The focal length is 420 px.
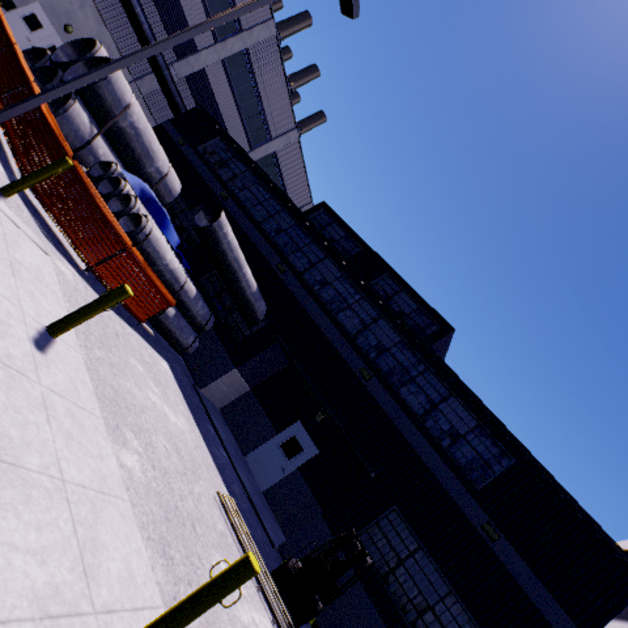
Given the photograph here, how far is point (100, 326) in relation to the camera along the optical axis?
8799 millimetres

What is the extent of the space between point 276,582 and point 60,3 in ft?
93.0

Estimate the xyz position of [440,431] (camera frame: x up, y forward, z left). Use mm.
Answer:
(-3800, 13477, -4109)

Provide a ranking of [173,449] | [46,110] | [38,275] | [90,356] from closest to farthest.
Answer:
[38,275] < [90,356] < [173,449] < [46,110]

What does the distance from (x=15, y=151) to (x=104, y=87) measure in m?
6.57

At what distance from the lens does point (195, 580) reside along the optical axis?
5982 millimetres

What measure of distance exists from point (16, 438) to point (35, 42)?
27283mm

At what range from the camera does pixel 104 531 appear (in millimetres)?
4275

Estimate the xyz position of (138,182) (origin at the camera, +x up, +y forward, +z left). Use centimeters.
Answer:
(458, 1474, 612)

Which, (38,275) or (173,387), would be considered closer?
(38,275)

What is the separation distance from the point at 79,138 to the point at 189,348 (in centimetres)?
819

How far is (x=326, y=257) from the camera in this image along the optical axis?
18.2 m

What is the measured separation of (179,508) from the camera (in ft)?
23.1

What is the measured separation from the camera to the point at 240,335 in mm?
16731

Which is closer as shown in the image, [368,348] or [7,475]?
[7,475]

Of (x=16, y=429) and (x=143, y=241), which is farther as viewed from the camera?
(x=143, y=241)

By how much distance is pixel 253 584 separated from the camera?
8.32 meters

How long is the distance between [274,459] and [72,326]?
11.3 meters

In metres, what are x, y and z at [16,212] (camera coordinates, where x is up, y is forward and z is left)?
(1.92, 8.04, 5.64)

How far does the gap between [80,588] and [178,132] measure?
84.9ft

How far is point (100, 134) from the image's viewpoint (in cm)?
1504

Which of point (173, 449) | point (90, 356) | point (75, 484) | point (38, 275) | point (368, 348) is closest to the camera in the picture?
point (75, 484)

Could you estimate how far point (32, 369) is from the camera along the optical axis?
15.8 ft
